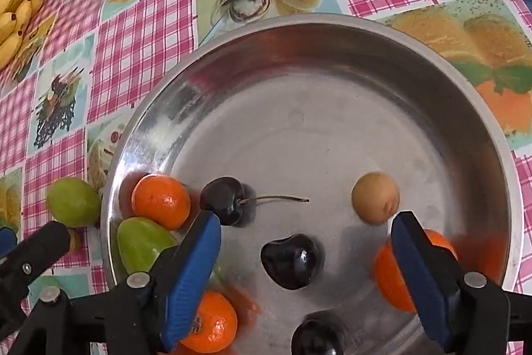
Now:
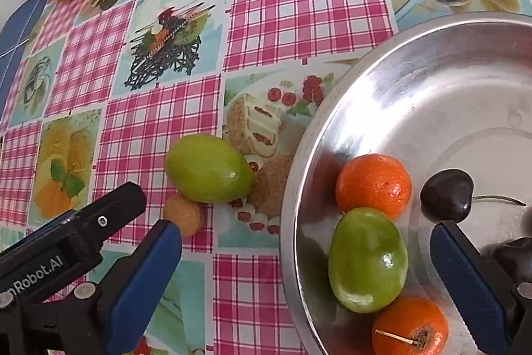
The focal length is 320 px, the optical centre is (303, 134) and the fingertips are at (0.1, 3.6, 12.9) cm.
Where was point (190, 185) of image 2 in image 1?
[59, 217]
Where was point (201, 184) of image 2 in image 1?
[63, 215]
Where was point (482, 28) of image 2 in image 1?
[248, 41]
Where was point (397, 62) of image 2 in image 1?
[174, 93]
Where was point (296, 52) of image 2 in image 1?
[128, 98]
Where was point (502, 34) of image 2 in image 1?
[270, 40]
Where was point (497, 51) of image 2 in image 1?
[276, 56]
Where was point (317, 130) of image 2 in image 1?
[116, 164]
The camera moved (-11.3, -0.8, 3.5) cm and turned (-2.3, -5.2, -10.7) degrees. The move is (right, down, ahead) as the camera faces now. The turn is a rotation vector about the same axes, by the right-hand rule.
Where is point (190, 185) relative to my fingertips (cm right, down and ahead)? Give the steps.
In image 1: (59, 217)
Lens distortion: too large to triangulate
Estimated depth ≈ 17.1 cm
Right of the camera ≈ -6.4 cm
Down from the camera ≈ 2.9 cm
Offset = (right, down, depth) − fingertips = (-6.4, 2.9, 17.1) − (0.1, 3.6, 12.9) = (-6.5, -0.7, 4.2) cm
Between the fingers? no
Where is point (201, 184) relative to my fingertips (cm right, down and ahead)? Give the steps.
In image 1: (63, 215)
Lens distortion: too large to triangulate
Estimated depth ≈ 17.0 cm
Right of the camera ≈ -5.7 cm
Down from the camera ≈ 2.7 cm
Offset = (right, down, depth) − fingertips = (-5.7, 2.7, 17.0) − (0.1, 3.6, 12.9) = (-5.8, -0.9, 4.1) cm
Between the fingers? no
